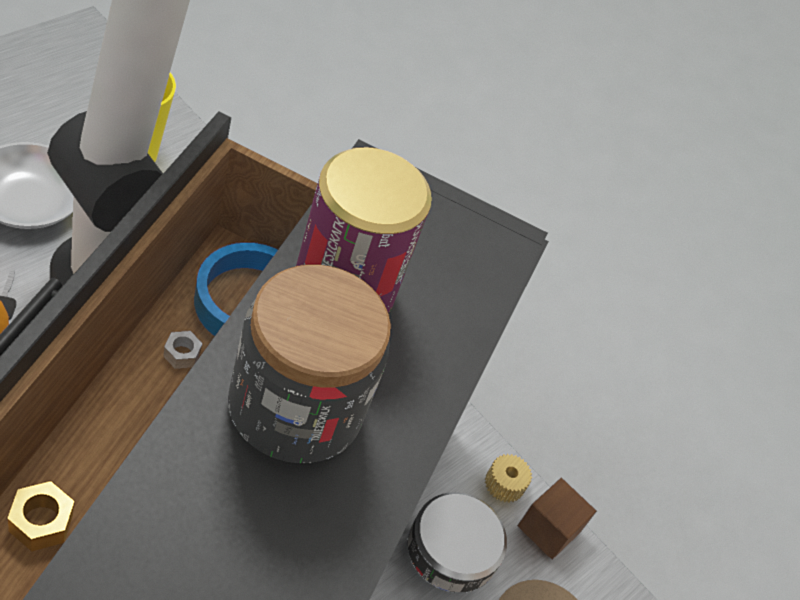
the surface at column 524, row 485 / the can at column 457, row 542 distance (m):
0.102
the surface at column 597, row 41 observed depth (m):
2.697
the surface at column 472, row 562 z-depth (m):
1.021
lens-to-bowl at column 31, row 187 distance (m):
1.199
